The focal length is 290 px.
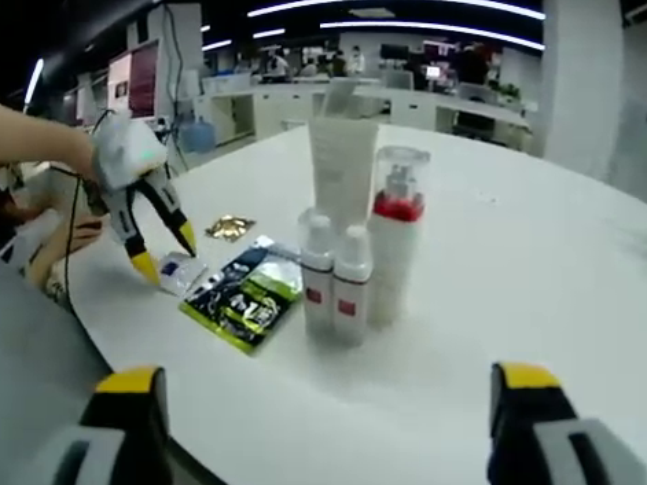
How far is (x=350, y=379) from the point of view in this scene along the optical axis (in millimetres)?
224

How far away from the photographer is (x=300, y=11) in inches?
169.77

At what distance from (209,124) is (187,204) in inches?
131.98

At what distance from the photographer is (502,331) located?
0.823 ft

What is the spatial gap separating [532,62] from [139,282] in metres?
6.391

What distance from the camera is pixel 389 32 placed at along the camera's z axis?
4450 millimetres

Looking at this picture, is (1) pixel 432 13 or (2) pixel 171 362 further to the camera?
(1) pixel 432 13

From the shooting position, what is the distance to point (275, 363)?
239 millimetres

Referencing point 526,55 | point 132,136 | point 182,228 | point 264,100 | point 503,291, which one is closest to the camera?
point 132,136

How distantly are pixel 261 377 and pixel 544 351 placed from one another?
28.4 centimetres

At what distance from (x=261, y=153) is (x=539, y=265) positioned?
71.1 centimetres

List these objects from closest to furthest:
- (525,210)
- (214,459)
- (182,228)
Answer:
(214,459) → (182,228) → (525,210)

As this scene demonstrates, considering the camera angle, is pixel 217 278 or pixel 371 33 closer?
pixel 217 278

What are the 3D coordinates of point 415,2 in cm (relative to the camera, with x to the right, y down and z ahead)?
(170.4, -451.8, 379.0)

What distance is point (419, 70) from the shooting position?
150.28 inches

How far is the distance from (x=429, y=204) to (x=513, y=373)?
441 millimetres

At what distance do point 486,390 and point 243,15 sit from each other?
618.6 cm

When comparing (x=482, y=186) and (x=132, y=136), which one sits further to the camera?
(x=482, y=186)

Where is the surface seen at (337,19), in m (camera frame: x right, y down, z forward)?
(0.251, -4.407, 4.456)

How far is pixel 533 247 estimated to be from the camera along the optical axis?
0.370 m

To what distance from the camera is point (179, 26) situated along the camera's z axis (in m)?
3.338

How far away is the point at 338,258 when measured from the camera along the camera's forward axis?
20.8cm

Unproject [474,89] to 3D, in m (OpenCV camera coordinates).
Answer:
(1.847, -1.874, 2.823)
